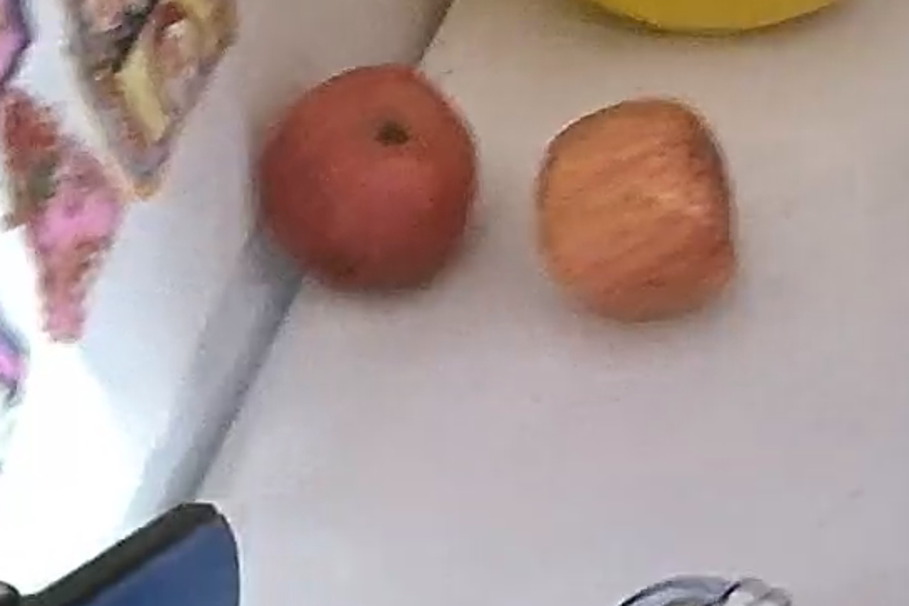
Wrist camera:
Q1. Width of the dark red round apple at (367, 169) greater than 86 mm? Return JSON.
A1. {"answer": false}

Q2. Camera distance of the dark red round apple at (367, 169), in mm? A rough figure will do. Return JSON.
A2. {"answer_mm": 361}

